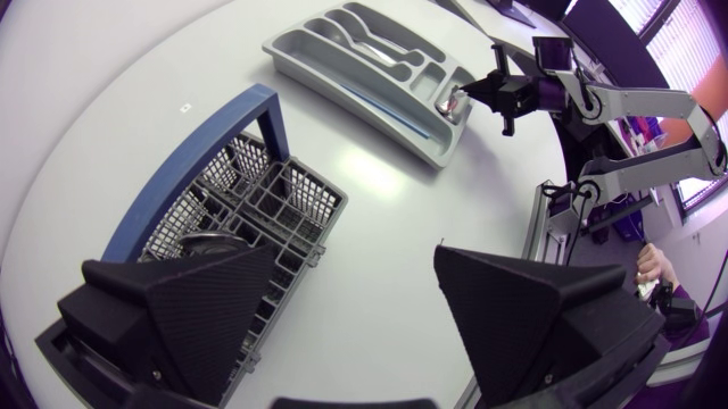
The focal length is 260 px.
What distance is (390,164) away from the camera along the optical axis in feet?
1.26

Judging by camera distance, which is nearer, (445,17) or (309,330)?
(309,330)

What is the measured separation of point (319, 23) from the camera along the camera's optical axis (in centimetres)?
43.6

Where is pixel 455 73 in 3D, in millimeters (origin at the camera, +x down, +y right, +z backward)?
(-245, 223, -494)

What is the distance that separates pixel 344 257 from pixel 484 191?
0.862 feet

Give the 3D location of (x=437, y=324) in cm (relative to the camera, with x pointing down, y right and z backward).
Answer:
(18.7, 11.3, -29.8)

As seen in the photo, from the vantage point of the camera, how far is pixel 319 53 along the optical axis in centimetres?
42.6

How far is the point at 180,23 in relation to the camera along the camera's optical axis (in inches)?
17.44

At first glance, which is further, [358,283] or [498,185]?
[498,185]

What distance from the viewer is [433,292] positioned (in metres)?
0.32

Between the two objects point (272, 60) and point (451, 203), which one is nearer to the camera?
point (451, 203)

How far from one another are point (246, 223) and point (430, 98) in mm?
356

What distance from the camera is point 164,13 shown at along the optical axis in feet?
1.24

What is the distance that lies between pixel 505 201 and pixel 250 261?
445 millimetres

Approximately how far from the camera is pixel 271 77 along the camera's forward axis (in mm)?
413

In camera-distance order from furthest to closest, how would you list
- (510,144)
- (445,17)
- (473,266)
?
1. (445,17)
2. (510,144)
3. (473,266)

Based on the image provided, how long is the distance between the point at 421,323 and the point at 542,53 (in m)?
0.42

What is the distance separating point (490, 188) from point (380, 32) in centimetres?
41.3

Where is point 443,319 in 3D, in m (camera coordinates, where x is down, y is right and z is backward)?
(0.183, 0.122, -0.301)

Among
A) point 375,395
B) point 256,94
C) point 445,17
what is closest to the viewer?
point 256,94

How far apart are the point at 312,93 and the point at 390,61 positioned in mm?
191

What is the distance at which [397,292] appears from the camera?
1.008 feet

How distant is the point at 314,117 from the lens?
393mm
